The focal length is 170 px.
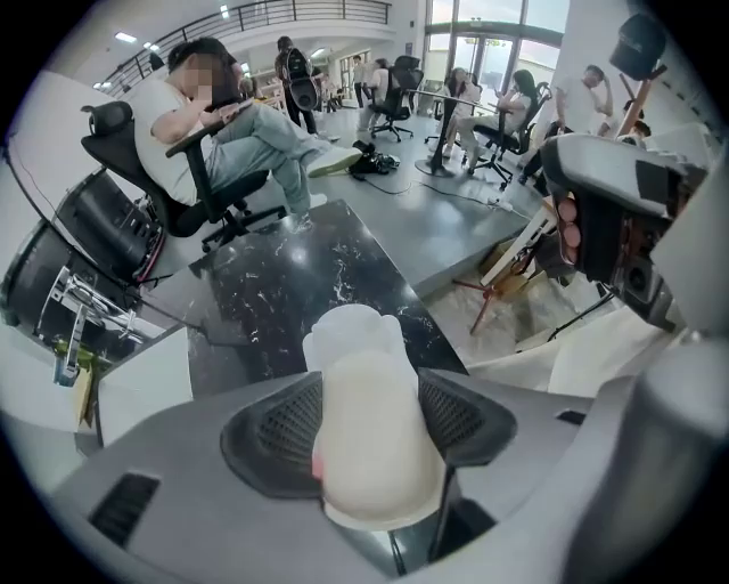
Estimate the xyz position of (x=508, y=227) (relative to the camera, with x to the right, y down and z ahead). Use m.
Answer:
(1.180, -0.503, 1.164)

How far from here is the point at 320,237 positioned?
237mm

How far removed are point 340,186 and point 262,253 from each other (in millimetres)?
1339

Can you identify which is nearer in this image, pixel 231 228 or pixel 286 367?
pixel 286 367

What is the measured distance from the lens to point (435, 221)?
1114mm

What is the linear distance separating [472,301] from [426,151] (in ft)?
6.545

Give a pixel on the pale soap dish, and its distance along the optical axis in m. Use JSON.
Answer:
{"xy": [350, 330], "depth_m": 0.115}

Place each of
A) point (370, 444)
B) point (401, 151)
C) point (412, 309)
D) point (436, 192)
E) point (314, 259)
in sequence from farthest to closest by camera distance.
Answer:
point (401, 151), point (436, 192), point (314, 259), point (412, 309), point (370, 444)

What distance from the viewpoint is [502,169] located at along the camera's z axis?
5.189 ft

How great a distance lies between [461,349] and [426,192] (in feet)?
4.089

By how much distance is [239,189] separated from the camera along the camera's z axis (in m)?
0.611

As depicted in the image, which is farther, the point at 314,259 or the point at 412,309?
the point at 314,259

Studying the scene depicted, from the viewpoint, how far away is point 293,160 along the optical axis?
2.264ft

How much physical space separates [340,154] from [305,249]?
70.7cm

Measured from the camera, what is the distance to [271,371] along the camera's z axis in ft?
0.488

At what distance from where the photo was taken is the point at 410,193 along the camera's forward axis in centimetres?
127.6

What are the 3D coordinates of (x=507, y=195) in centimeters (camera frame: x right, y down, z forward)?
(153.8, -101.4, 145.4)

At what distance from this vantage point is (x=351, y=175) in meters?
1.402
